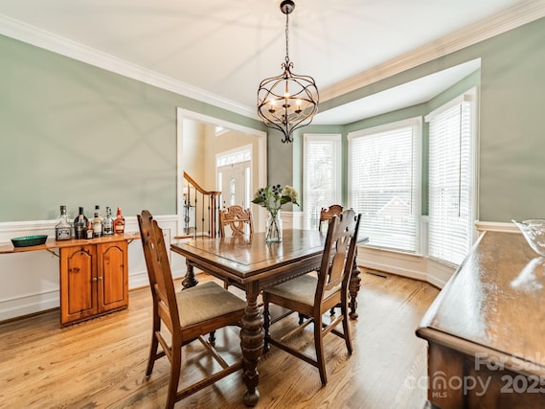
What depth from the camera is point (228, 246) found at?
192cm

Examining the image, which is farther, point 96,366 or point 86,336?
point 86,336

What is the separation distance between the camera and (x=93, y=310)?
2.20m

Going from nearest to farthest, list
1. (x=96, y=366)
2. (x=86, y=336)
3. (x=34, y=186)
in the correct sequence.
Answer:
(x=96, y=366)
(x=86, y=336)
(x=34, y=186)

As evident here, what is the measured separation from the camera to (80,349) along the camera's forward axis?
5.87ft

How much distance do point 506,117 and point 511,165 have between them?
1.47 ft

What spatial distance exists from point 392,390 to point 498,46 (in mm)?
3087

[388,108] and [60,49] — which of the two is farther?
[388,108]

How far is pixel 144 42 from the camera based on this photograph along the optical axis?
2.46 m

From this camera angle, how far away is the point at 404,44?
8.43 ft

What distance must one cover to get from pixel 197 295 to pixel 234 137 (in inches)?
200

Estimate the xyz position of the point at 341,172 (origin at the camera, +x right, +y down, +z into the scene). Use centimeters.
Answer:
(124, -58, 427)

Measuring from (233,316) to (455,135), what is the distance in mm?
3245

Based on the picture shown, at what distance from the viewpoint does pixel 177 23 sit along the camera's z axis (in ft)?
7.21

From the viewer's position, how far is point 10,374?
59.7 inches

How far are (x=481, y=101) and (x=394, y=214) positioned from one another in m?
1.80

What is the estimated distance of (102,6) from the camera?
6.56 ft

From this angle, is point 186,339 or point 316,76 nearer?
point 186,339

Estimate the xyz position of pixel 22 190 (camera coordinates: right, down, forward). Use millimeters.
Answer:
(-2466, -143, 2237)

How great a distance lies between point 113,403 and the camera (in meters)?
1.32

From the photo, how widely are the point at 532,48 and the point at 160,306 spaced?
3636 mm

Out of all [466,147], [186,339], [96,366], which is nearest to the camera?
[186,339]

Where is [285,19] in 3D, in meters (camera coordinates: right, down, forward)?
(0.12, -1.72, 2.17)
